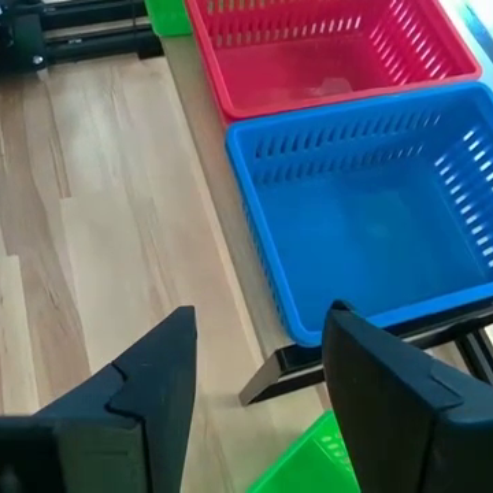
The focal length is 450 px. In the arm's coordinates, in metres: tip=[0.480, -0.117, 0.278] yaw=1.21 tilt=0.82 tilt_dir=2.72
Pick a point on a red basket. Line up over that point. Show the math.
Red basket: at (296, 54)
Where the gripper would land: (212, 425)
Error right in the picture ≈ 0.060 m
Error up in the picture ≈ 0.285 m
Picture right, in the arm's axes = (cos(yaw), sin(yaw)) = (cos(1.21), sin(1.21)) = (0.353, 0.936)
Picture up, in the arm's axes = (-sin(yaw), cos(yaw)) = (-0.936, 0.353)
Move = error right × picture right + error up × picture up = 0.060 × (0.353, 0.936) + 0.285 × (-0.936, 0.353) = (-0.246, 0.157) m
New position = tip + move = (0.480, -0.117) + (-0.246, 0.157) = (0.234, 0.040) m
Distance to move = √((-0.246)² + 0.157²) = 0.292 m
Lined up before the move (within 0.02 m)? 0.292 ≥ 0.02, so no
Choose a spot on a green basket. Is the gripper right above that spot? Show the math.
Green basket: at (314, 466)
Where the gripper would land: (212, 425)
Error right in the picture ≈ 0.082 m
Error up in the picture ≈ -0.031 m
Picture right, in the arm's axes = (cos(yaw), sin(yaw)) = (cos(1.21), sin(1.21)) = (0.353, 0.936)
Picture up, in the arm's axes = (-sin(yaw), cos(yaw)) = (-0.936, 0.353)
Move = error right × picture right + error up × picture up = 0.082 × (0.353, 0.936) + (-0.031) × (-0.936, 0.353) = (0.058, 0.066) m
New position = tip + move = (0.480, -0.117) + (0.058, 0.066) = (0.538, -0.051) m
Distance to move = √(0.058² + 0.066²) = 0.088 m
Lined up (within 0.02 m)? 0.088 ≥ 0.02, so no
